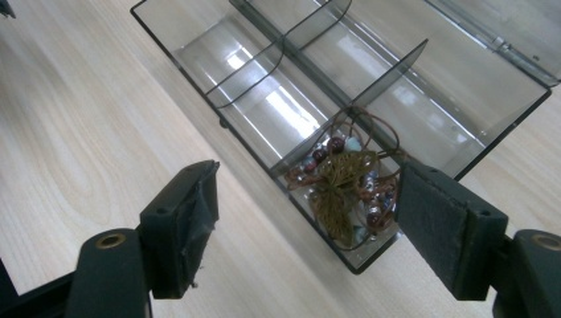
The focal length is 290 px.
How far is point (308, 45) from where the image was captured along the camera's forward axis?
195 millimetres

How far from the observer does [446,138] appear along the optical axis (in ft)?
0.561

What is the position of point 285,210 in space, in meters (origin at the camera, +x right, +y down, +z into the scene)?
(0.003, 0.030, 0.168)

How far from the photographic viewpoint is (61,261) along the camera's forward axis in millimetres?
171

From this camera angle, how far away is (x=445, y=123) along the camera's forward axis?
0.173 m

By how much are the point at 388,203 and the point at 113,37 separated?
0.223m

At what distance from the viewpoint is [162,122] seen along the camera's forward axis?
19.1 centimetres

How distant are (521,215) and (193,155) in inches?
7.57

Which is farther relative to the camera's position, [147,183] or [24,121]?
[24,121]

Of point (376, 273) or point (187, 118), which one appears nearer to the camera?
point (376, 273)

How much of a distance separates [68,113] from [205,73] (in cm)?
10.0

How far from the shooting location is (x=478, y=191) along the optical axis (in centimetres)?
16.3

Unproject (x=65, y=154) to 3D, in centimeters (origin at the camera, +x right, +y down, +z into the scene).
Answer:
(-14.3, -0.3, 19.0)

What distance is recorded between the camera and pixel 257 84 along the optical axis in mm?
191

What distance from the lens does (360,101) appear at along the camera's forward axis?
16.5 centimetres

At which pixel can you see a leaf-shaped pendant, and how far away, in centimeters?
(344, 182), 14.8 centimeters

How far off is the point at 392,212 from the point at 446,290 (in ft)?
0.194

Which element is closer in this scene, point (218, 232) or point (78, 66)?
point (218, 232)
